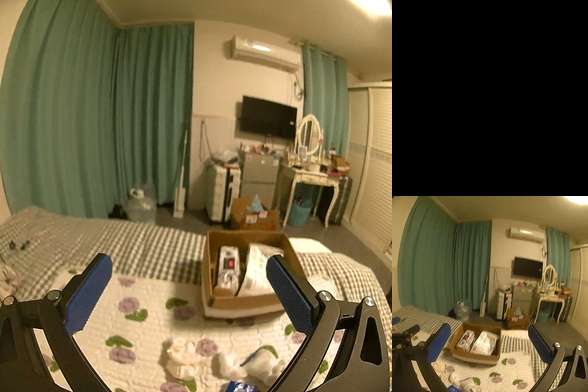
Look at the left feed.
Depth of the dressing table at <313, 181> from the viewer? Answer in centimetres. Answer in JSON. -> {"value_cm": 180}
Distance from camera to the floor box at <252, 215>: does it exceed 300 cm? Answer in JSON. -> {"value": false}
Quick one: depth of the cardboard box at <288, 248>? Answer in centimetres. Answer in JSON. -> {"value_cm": 41}
